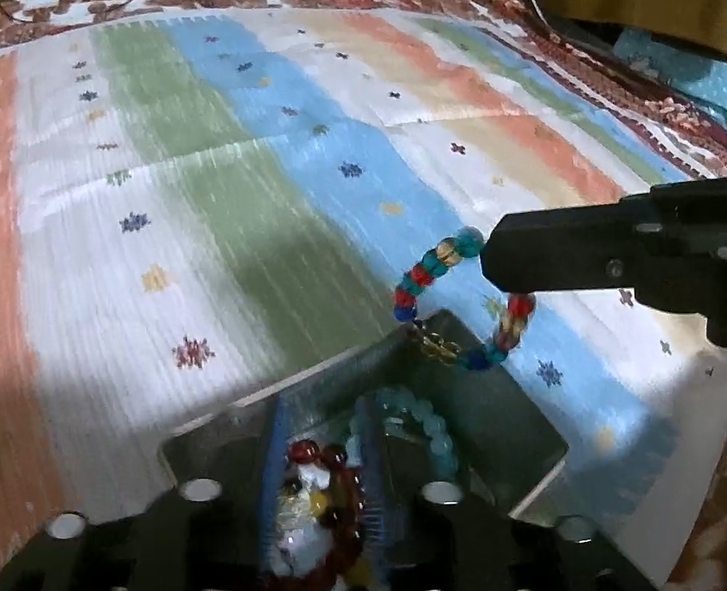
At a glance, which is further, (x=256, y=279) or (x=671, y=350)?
(x=671, y=350)

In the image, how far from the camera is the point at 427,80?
0.571 m

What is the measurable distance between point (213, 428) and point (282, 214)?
0.683ft

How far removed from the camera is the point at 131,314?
0.774 ft

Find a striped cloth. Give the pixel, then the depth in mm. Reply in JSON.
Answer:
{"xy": [169, 184], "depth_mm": 315}

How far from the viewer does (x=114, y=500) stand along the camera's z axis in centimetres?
16.6

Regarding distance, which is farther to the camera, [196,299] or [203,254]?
[203,254]

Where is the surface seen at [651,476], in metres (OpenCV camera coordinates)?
(0.205, 0.123, 0.244)

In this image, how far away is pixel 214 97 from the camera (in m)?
0.418

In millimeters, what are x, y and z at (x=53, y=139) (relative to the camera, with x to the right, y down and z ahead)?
(-283, -147, 320)

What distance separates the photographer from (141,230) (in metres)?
0.280

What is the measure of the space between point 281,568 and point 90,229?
252 mm

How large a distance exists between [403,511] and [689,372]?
383 mm

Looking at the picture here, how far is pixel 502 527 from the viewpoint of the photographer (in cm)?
6.8

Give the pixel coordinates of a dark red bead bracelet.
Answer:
[335, 554]

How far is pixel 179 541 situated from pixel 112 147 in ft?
1.223

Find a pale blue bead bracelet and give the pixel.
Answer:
[423,415]

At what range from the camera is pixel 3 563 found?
12.1 cm

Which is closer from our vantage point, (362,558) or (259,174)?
(362,558)

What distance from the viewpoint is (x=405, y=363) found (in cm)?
22.1

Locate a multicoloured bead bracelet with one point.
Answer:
(411, 286)

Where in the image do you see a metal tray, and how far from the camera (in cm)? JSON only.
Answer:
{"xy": [517, 423], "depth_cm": 18.6}
